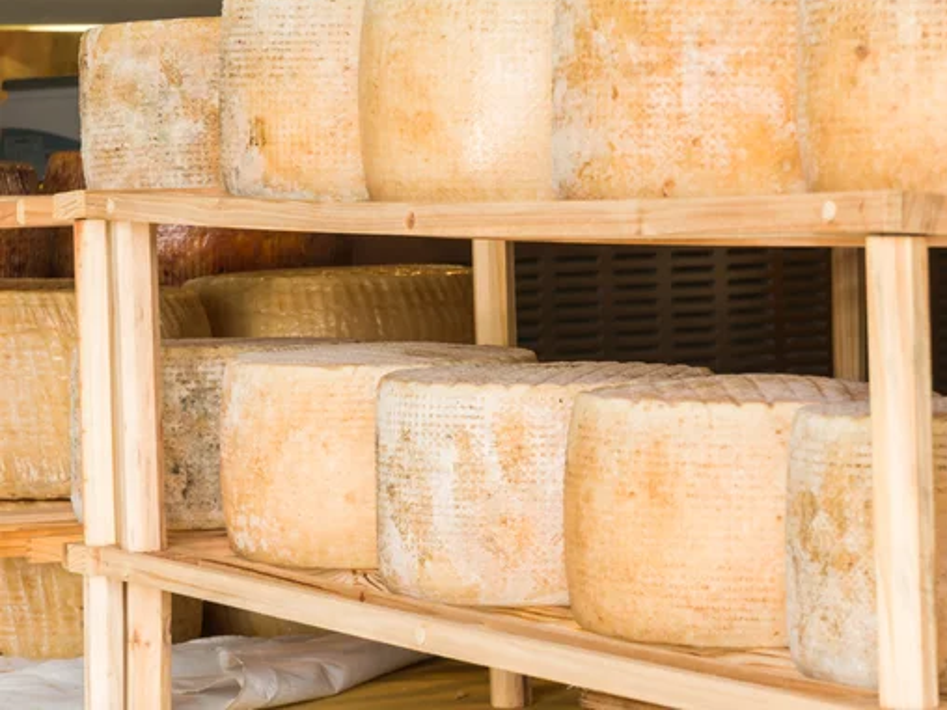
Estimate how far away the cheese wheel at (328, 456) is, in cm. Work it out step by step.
Opposite edges: (233, 359), (536, 359)
Actual size ≈ 23.6 cm
Size in pixels = 536 - 233 = 303 px
Focal length ≈ 3570 px
Distance = focal length * actual size / size in pixels = 3570 * 23.6 / 303 = 278.1 cm
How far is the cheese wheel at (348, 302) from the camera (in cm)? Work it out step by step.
Opposite edges: (200, 302), (473, 302)
Actual size ≈ 25.7 cm
Size in pixels = 473 - 200 = 273 px
Distance = focal length * actual size / size in pixels = 3570 * 25.7 / 273 = 336.1 cm
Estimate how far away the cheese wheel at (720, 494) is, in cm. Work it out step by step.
Opposite edges: (577, 397), (866, 397)
Actual size ≈ 19.8 cm
Size in pixels = 866 - 577 = 289 px
Distance = focal length * actual size / size in pixels = 3570 * 19.8 / 289 = 244.6 cm
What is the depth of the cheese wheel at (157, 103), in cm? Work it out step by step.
Opposite edges: (149, 20), (149, 189)
Actual size ≈ 14.2 cm
Size in pixels = 189 - 20 = 169 px
Distance = focal length * actual size / size in pixels = 3570 * 14.2 / 169 = 300.0 cm
